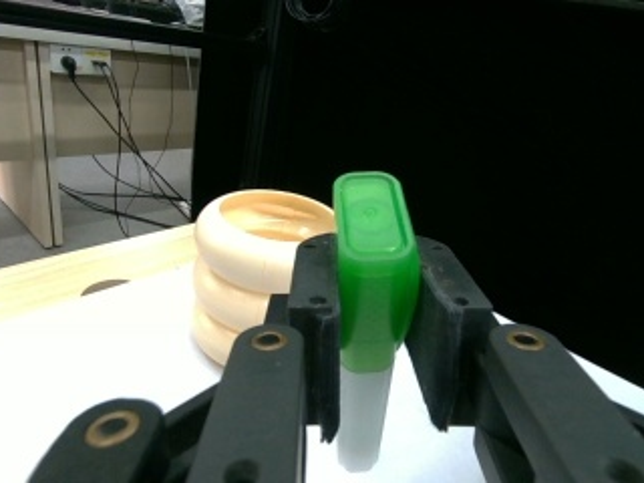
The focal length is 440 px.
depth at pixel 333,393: 80mm.
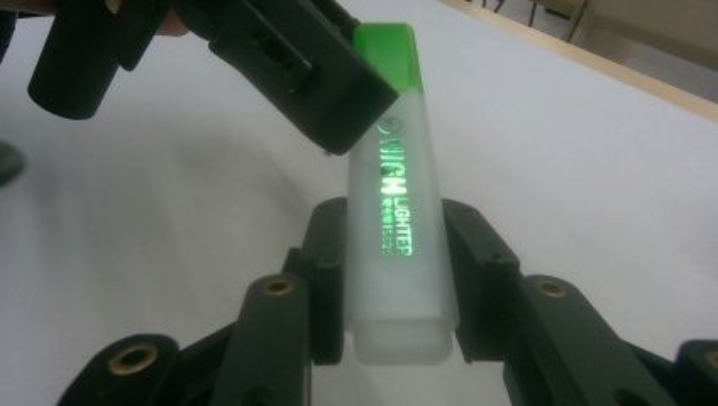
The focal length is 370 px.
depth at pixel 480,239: 78mm.
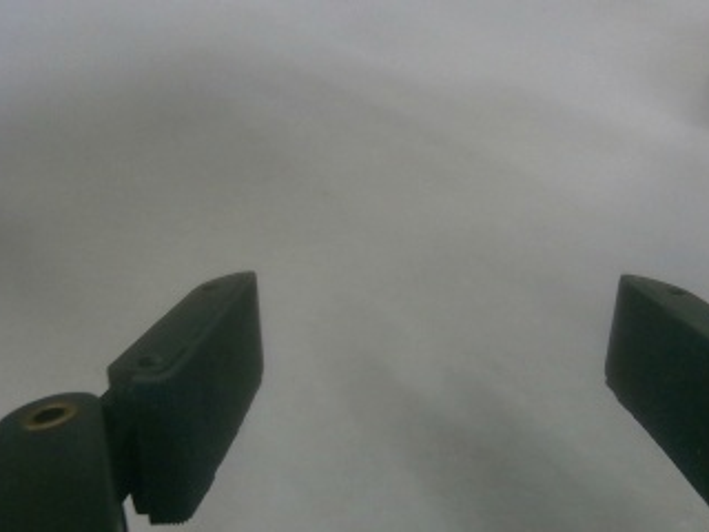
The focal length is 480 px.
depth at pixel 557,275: 160mm.
